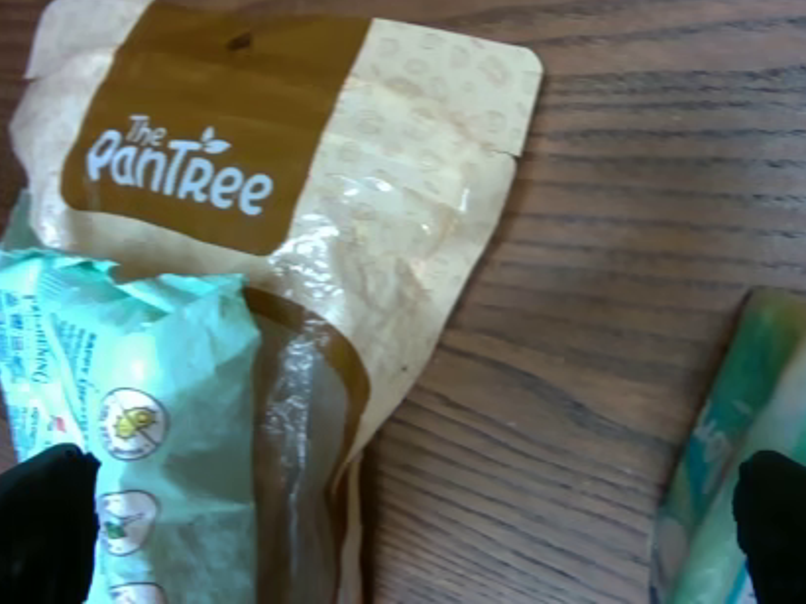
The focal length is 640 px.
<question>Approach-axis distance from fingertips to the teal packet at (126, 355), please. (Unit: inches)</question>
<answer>0.8 inches</answer>
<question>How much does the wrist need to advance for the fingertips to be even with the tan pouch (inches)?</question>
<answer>2.8 inches</answer>
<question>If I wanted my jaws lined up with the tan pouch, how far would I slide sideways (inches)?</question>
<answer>1.4 inches left</answer>
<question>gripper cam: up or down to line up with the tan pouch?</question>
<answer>up</answer>
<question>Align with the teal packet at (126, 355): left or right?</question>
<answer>left</answer>
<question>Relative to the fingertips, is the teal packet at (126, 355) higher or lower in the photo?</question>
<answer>higher</answer>
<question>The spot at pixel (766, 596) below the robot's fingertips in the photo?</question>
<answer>yes</answer>
